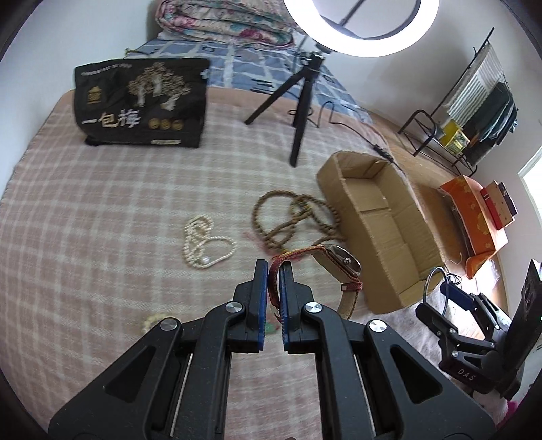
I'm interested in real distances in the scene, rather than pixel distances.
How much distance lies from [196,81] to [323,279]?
0.32 m

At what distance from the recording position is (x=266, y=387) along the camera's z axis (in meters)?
0.17

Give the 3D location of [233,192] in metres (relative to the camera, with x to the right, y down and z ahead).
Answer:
(-0.054, -0.029, 0.293)

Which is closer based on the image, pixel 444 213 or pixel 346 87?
pixel 444 213

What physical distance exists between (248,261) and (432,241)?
1.082 feet

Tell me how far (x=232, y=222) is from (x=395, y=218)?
0.32 meters

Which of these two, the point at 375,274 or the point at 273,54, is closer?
the point at 375,274

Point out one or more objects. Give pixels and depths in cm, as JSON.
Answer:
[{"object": "watch", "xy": [338, 260], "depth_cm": 12.5}, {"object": "bed", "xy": [101, 237], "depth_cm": 19.4}]

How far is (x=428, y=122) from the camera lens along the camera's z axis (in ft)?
5.03

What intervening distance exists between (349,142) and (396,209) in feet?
0.70

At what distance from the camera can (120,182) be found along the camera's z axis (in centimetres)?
23.9

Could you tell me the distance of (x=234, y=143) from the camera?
0.35 meters

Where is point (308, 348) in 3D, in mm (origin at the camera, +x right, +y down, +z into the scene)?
(14, 52, 67)

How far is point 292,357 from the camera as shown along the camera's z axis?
199 mm

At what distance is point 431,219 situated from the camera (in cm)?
107.9

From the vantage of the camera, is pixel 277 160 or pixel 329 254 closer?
pixel 329 254

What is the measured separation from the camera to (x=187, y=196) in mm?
267

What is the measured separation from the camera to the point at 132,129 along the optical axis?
25.7 cm
